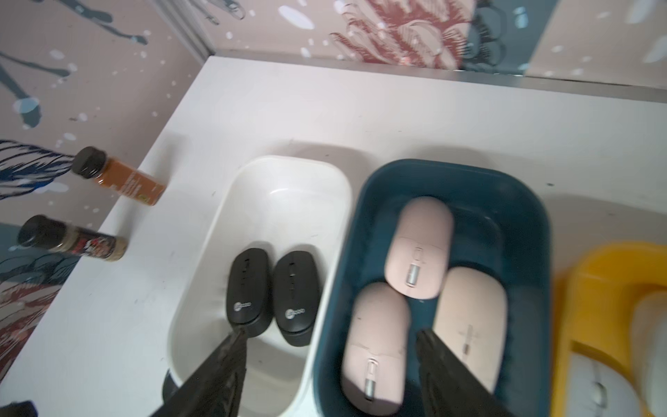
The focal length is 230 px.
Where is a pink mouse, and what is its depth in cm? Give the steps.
Position in the image: (418, 256)
Edges: (408, 296), (433, 197)
Size in the image = sqrt((433 - 408)**2 + (296 - 197)**2) = 102 px
Actual size ~ 10.4 cm
Depth = focal length * actual size / size in the image = 230 * 10.4 / 102 = 23.5 cm
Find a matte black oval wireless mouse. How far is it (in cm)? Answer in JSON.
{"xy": [248, 287], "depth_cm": 28.1}
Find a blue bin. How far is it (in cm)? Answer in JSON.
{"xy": [501, 229], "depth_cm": 24.9}
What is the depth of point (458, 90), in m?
0.336
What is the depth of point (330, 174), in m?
0.283
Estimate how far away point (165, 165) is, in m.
0.436
